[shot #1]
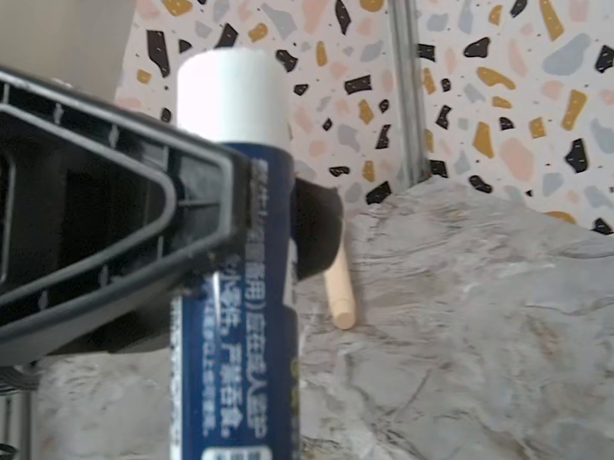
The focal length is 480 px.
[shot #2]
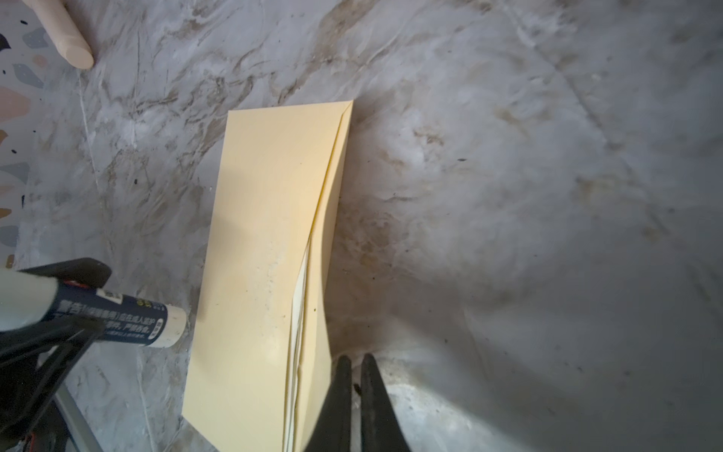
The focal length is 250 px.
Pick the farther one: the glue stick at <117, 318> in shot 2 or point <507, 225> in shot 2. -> The glue stick at <117, 318> in shot 2
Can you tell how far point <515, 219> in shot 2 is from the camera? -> 10.4 cm
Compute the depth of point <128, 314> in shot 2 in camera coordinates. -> 14.3 cm
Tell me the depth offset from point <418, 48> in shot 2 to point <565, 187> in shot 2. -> -3.1 cm
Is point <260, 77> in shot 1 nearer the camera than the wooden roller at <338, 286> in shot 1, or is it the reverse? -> Point <260, 77> in shot 1
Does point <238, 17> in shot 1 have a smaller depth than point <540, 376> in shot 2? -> Nope
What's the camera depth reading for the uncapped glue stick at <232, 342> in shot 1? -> 8.2 cm
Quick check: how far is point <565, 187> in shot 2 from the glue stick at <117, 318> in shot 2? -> 22.3 cm
